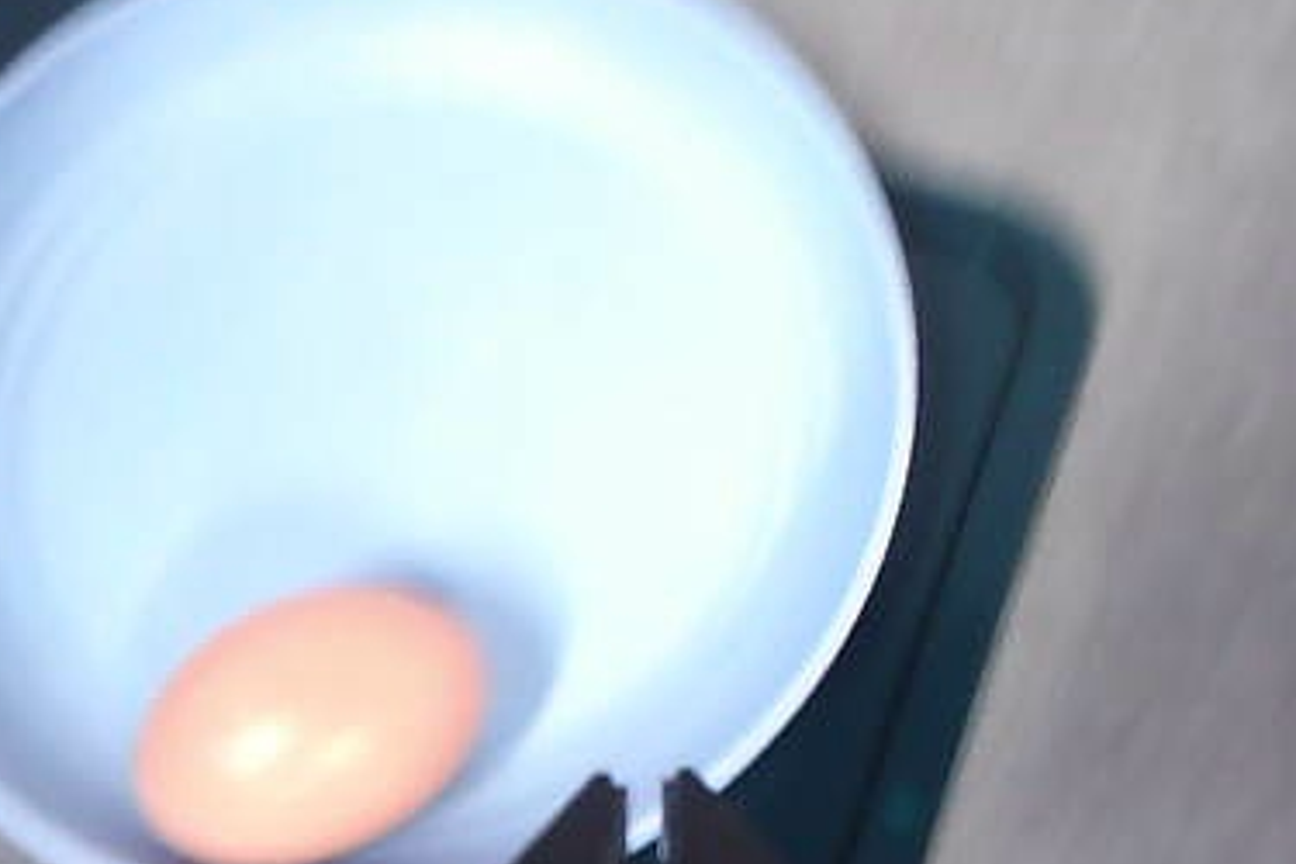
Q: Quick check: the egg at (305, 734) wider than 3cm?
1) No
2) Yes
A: 2
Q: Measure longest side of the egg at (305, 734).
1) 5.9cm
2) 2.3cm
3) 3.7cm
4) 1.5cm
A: 1
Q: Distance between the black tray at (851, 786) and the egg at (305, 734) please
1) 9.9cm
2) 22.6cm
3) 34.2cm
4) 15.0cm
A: 1
